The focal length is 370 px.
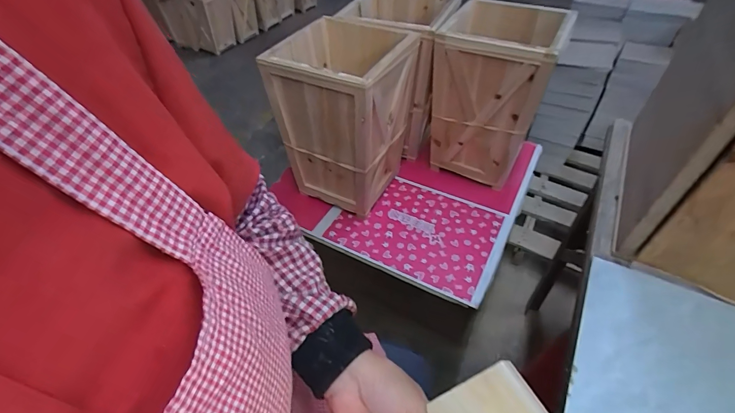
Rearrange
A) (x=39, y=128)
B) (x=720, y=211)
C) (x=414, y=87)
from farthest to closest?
(x=414, y=87) > (x=720, y=211) > (x=39, y=128)

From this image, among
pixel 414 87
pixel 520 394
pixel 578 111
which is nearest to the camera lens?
pixel 520 394

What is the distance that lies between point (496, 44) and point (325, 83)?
0.342 meters

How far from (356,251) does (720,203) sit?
2.025ft

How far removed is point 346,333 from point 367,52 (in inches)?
25.96

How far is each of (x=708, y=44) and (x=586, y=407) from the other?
505 mm

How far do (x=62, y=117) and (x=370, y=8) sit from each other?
3.457 ft

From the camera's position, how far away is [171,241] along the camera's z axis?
0.180 meters

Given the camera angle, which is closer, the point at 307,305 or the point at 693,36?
the point at 307,305

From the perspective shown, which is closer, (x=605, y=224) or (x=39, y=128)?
(x=39, y=128)

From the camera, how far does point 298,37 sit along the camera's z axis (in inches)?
31.08

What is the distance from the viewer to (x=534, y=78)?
0.725 metres

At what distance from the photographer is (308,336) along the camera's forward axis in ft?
1.081

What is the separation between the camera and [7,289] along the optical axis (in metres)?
0.123

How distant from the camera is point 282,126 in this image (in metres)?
0.821

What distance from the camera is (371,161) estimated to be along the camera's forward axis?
0.784 metres

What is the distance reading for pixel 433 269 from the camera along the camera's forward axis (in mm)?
810

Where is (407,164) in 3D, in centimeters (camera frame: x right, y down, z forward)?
(11.6, -12.2, 106.3)

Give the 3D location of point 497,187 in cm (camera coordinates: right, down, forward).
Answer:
(34.9, -5.1, 98.8)

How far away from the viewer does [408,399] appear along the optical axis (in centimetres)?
31.3

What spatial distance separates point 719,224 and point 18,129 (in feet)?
1.915

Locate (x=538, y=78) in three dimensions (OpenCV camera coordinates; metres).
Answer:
(0.334, -0.250, 0.721)

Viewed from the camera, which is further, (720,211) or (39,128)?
(720,211)
